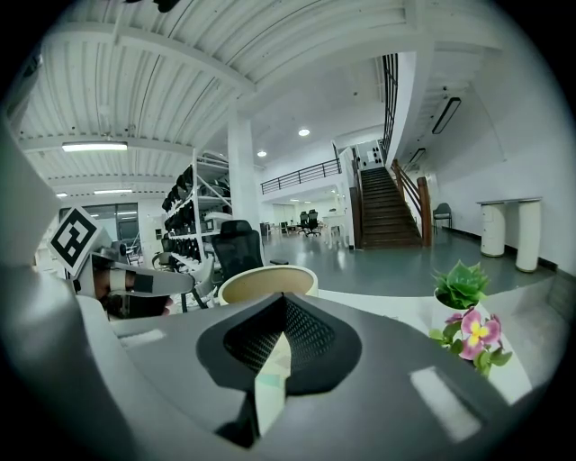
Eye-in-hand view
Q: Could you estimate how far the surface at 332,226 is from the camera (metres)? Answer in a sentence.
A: Relative to the camera, the surface at 332,226 sits at a depth of 3.01 m.
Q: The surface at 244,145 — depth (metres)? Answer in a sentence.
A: The distance from the camera to the surface at 244,145 is 1.54 m.
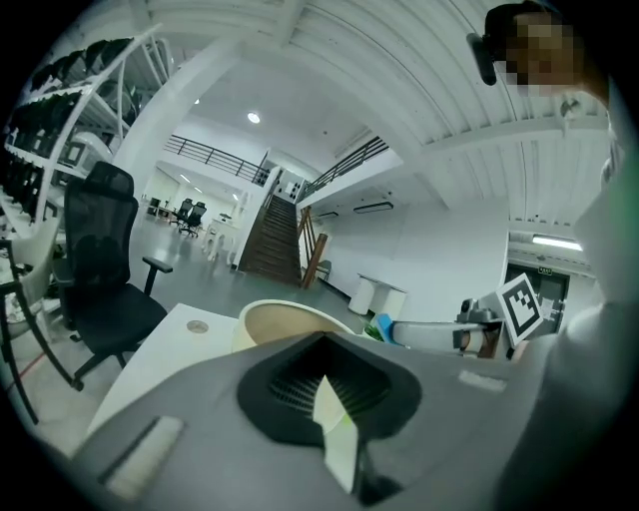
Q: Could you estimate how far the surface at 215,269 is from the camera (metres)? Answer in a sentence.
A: Relative to the camera, the surface at 215,269 sits at a depth of 2.11 m.
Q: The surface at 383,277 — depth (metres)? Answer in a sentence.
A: The distance from the camera to the surface at 383,277 is 2.83 m.
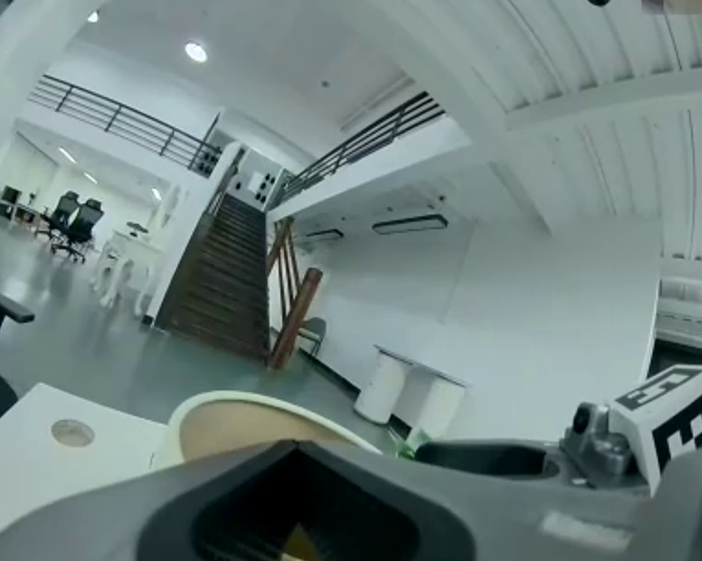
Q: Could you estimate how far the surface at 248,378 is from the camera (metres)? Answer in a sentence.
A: Relative to the camera, the surface at 248,378 sits at a depth of 2.27 m.
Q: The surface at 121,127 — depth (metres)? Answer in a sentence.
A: The distance from the camera to the surface at 121,127 is 3.79 m.
